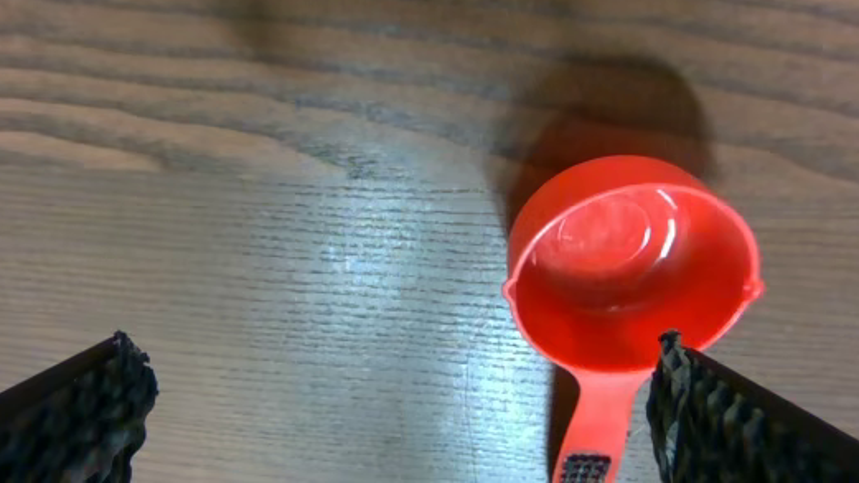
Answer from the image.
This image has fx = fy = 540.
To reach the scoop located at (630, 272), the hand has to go right.
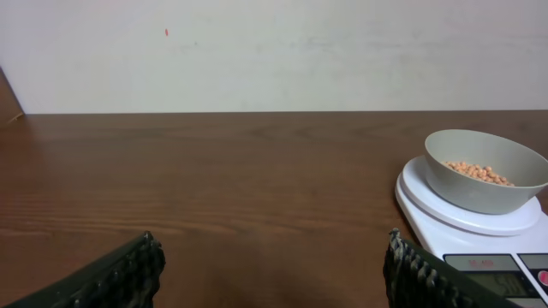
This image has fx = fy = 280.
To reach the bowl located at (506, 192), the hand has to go right.
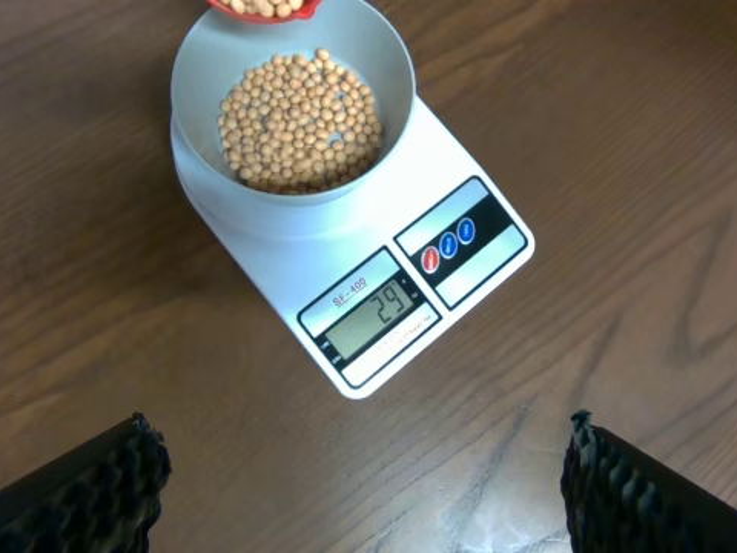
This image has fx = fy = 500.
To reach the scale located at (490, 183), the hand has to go right.
